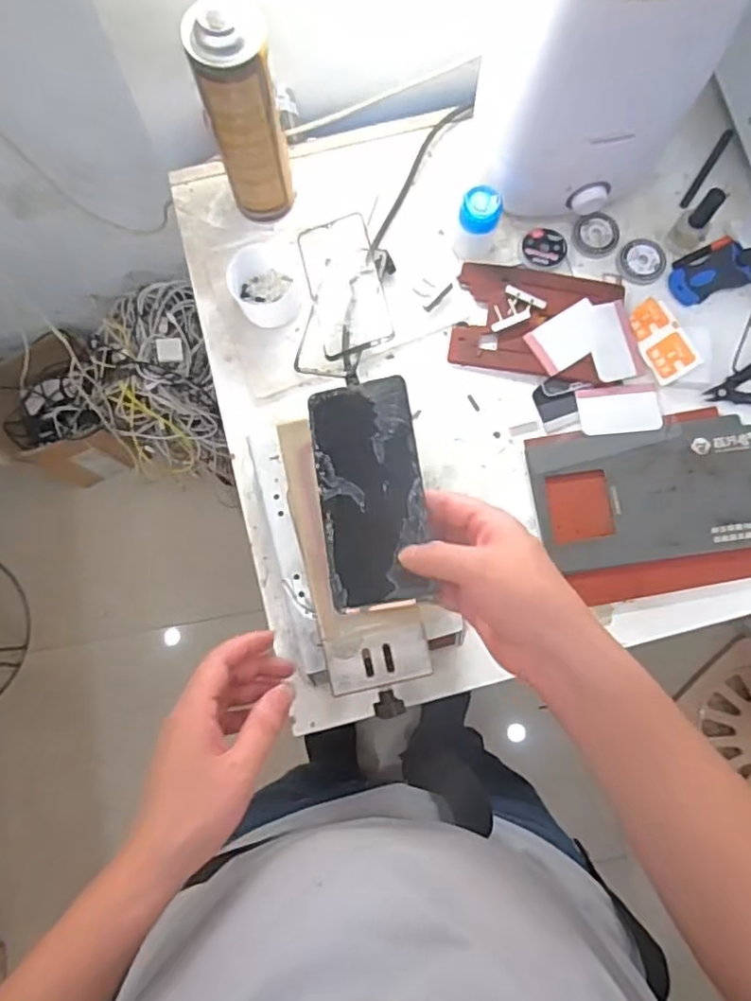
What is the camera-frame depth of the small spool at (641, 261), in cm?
66.6
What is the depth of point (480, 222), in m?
0.617
